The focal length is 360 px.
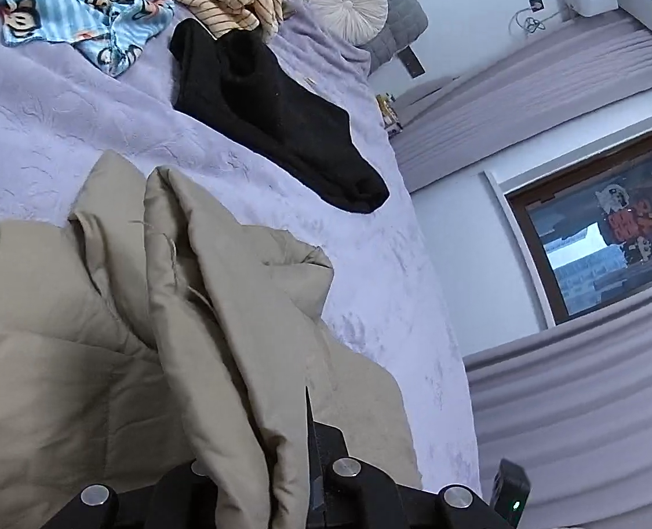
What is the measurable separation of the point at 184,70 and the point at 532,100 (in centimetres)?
170.3

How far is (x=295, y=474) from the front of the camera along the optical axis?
0.223ft

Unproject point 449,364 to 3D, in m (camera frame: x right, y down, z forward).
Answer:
(0.302, 0.230, 0.802)

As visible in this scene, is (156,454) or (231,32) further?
(231,32)

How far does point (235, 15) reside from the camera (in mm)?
596

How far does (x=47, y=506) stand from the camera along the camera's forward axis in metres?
0.102

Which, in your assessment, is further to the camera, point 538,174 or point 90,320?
point 538,174

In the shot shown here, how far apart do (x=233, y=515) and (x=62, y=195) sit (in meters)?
0.262

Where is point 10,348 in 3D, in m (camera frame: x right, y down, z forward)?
(-0.149, 0.036, 0.118)

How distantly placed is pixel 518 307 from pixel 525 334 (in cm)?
11.6

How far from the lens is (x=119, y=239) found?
0.196 m

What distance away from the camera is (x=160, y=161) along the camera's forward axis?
1.049 feet

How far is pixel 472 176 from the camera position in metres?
1.645

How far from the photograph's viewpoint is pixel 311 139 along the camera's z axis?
61.3 centimetres

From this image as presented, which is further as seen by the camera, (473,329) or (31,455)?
(473,329)

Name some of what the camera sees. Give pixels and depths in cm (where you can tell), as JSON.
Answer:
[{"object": "black garment", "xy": [275, 111], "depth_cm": 47.8}, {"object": "window", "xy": [622, 234]}, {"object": "beige padded jacket", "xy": [2, 371], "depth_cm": 11.1}]

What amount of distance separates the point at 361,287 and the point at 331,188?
18.8cm

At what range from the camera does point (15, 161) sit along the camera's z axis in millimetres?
182
